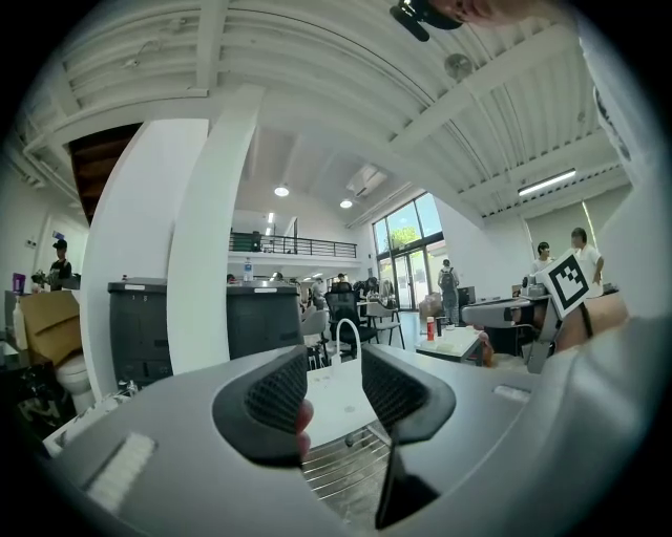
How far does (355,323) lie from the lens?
222.9cm

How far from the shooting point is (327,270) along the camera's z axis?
7179 mm

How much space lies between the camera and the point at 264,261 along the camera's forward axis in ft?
18.466

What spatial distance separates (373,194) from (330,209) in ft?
6.978

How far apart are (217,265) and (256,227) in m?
6.194

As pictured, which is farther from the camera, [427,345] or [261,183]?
[261,183]

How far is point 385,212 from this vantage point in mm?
6573

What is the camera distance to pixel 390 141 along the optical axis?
4.677 ft

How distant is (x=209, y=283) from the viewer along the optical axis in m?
0.539

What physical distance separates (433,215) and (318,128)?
5.299m

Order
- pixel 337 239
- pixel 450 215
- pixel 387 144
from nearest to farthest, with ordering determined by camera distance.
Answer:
pixel 387 144 → pixel 450 215 → pixel 337 239

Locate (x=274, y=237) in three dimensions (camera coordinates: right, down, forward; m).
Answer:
(-2.478, -1.210, 6.025)

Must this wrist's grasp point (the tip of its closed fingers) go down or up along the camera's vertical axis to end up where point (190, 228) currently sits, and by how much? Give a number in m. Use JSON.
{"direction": "up", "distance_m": 0.217}

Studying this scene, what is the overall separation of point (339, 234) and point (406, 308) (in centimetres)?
455.2

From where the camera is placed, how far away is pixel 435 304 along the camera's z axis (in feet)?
13.537

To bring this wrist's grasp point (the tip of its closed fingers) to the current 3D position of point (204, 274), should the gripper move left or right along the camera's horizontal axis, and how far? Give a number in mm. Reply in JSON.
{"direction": "left", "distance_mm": 538}

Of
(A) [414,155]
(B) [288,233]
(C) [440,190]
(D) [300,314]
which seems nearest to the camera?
(D) [300,314]

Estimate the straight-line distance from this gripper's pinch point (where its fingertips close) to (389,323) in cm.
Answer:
246.0

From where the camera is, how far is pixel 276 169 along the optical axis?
5.240 metres

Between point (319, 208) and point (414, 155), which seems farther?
point (319, 208)

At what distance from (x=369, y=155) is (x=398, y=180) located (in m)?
4.793

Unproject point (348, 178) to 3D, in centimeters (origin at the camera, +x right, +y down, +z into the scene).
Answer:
(45.1, -353.4, 578.1)

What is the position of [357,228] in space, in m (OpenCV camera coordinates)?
(1.080, -2.061, 8.022)

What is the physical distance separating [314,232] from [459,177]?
5.863 m

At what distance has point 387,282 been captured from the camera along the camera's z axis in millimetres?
6137

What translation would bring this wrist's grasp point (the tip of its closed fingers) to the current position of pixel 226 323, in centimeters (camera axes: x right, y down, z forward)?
(-57.2, 23.3, 58.0)
